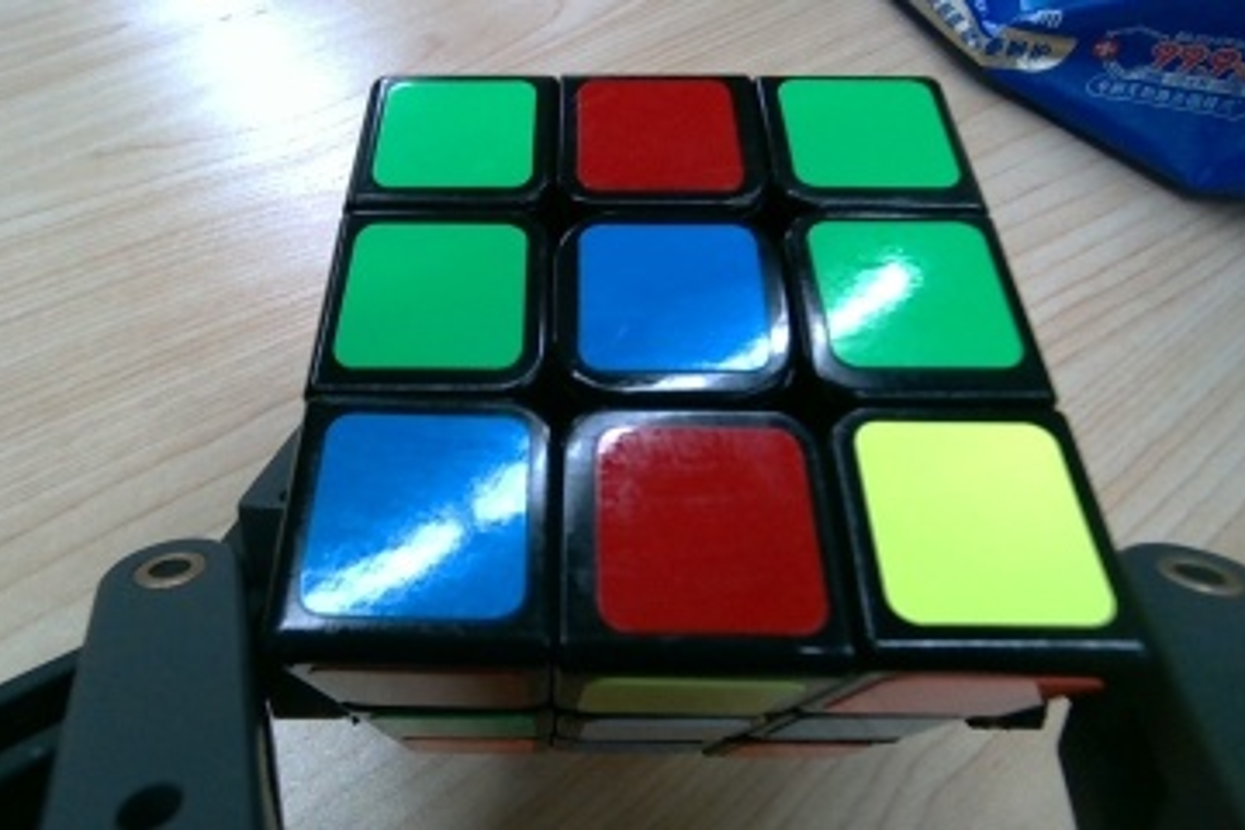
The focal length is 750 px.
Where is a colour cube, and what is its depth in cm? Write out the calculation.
Location: (683, 364)
Edge pixels: (306, 416), (1056, 416)
Size in the image = 1056 - 306 = 750 px
Physical size ≈ 6.7 cm
Distance from the camera = focal length × physical size / size in the image = 750 × 6.7 / 750 = 6.7 cm
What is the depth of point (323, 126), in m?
0.20
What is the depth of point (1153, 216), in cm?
17.7
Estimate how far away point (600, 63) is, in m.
0.21
